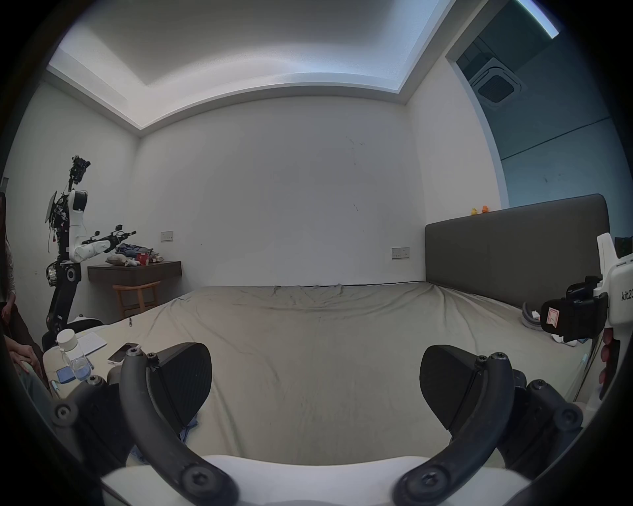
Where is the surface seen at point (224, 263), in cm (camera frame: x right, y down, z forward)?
(-79.1, 7.7, 147.6)

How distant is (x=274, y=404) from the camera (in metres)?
0.305

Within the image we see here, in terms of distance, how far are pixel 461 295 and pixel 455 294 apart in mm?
56

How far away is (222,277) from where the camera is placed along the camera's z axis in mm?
1480

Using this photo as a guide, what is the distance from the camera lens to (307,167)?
4.809 ft

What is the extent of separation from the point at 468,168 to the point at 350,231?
1026 mm

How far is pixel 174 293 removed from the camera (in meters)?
1.475

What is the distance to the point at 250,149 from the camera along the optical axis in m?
1.449

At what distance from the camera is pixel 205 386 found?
0.066 m

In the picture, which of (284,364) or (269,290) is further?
(269,290)

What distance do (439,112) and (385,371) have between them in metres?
1.768

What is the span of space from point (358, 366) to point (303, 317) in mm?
423

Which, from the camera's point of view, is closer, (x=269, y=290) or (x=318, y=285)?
(x=269, y=290)

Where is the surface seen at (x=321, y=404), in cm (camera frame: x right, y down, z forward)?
(1.0, 31.4, 30.9)

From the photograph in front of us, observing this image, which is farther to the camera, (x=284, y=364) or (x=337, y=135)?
(x=337, y=135)

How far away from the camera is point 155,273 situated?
43.83 inches

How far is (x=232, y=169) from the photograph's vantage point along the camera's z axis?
145.0cm

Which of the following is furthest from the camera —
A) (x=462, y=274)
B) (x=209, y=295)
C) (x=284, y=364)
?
(x=209, y=295)

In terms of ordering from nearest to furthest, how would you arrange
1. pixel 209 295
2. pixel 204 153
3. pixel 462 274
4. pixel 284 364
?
1. pixel 284 364
2. pixel 462 274
3. pixel 209 295
4. pixel 204 153

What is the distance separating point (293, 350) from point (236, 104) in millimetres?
2198

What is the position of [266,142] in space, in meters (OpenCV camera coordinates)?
(-0.446, -0.994, 1.451)

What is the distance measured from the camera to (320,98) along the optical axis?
1443mm

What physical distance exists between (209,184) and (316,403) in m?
1.766
